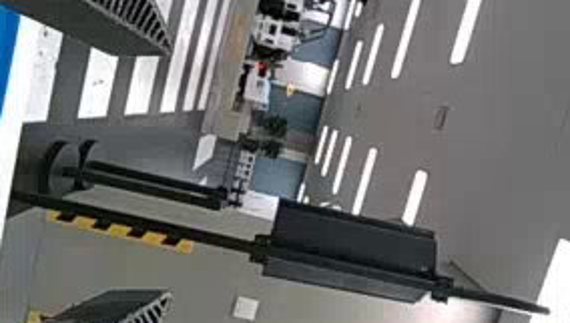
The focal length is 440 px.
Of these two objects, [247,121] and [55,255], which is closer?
[55,255]

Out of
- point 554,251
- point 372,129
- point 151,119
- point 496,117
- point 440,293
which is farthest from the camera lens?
point 372,129

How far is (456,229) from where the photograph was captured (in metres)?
3.320

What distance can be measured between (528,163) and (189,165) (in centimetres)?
439.3

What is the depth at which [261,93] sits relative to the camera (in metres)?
8.506

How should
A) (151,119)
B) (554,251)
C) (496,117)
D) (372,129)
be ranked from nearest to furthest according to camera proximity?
1. (554,251)
2. (496,117)
3. (151,119)
4. (372,129)

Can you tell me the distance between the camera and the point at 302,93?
10225 mm

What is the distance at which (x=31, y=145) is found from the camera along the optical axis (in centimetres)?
206.5

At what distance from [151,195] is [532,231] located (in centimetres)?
216.5

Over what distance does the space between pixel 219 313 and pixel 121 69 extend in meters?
1.650

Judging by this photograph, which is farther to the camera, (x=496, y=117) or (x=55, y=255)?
(x=496, y=117)

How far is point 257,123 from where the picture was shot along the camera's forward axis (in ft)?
31.566

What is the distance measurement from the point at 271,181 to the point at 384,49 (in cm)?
435.9

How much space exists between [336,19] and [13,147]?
9.818 m

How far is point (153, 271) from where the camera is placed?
242.3cm

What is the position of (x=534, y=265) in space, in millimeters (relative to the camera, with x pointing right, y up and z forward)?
(1408, -589, 2298)

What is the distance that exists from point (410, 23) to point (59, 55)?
510.9 cm

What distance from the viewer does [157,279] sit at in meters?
2.429

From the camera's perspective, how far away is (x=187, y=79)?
186.18 inches

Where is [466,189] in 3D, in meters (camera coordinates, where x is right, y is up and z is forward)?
(1.438, -0.222, 3.305)

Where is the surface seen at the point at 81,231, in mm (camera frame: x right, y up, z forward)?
(-1062, -372, 2385)

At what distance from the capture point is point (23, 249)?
227.0 cm

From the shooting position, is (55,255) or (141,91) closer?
(55,255)
